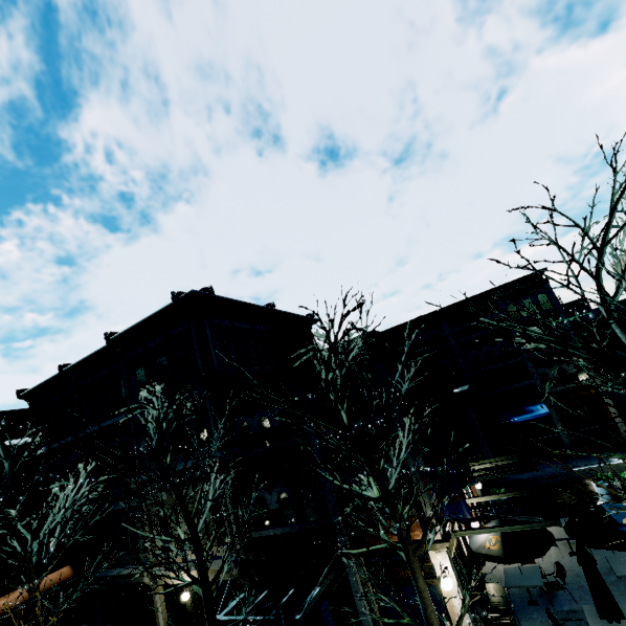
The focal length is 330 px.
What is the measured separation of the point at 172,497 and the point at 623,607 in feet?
49.6

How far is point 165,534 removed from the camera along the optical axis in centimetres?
772

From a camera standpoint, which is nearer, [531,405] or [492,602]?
[492,602]

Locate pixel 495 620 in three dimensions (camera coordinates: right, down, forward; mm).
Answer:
(5427, 9163, 9844)

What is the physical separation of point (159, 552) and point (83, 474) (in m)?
8.16

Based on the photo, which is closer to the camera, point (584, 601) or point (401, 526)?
point (401, 526)

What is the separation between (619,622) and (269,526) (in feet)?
33.2

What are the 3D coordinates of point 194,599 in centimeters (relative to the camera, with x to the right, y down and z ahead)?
(-477, 1152, 1307)

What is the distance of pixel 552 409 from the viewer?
22124mm

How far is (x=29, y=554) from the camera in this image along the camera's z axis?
11633mm

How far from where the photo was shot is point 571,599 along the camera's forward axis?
10.7 m

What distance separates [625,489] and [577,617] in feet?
29.1

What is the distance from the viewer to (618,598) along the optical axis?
1019 cm

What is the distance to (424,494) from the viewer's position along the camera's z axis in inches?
387

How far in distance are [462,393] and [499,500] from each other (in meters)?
5.87

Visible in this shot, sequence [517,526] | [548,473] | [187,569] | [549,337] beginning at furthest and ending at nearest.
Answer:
1. [548,473]
2. [517,526]
3. [187,569]
4. [549,337]

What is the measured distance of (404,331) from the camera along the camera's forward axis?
27290 millimetres

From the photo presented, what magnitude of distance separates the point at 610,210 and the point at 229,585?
15775 mm

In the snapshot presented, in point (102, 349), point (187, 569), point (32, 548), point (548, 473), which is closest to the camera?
point (187, 569)

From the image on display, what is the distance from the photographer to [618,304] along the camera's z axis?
177 inches

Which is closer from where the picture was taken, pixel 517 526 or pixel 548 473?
pixel 517 526

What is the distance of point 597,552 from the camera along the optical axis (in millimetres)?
12583

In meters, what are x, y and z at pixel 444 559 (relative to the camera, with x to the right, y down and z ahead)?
(3.71, 7.01, 9.39)
